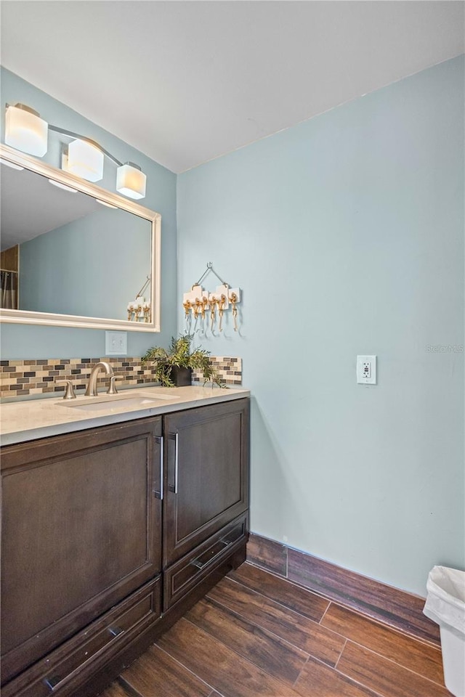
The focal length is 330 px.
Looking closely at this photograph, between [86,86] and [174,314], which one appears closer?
[86,86]

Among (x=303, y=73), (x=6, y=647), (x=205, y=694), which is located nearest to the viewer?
(x=6, y=647)

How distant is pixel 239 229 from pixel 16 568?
1.67 meters

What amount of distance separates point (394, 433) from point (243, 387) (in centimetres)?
76

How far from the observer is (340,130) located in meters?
1.52

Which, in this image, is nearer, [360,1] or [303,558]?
[360,1]

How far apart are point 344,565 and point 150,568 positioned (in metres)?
0.86

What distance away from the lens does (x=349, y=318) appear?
4.85 ft

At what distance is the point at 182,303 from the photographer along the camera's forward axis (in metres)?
2.08

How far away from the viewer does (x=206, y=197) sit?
197cm

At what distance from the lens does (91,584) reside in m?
1.01

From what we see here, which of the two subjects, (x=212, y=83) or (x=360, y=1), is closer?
(x=360, y=1)

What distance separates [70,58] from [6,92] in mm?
287

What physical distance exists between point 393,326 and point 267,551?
1259 mm

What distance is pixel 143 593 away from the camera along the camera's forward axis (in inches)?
45.6

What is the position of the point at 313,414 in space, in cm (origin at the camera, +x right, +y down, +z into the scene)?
(38, 31, 157)

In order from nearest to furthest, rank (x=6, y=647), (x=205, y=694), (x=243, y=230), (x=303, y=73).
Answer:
(x=6, y=647) < (x=205, y=694) < (x=303, y=73) < (x=243, y=230)

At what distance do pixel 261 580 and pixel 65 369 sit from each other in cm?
136

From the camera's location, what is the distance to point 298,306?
1.62 meters

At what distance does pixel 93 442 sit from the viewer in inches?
39.9

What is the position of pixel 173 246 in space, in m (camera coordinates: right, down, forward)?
(-0.37, -0.64, 2.08)

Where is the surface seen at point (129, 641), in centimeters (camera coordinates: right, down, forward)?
(-34, 98, 111)

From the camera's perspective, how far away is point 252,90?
4.75 feet
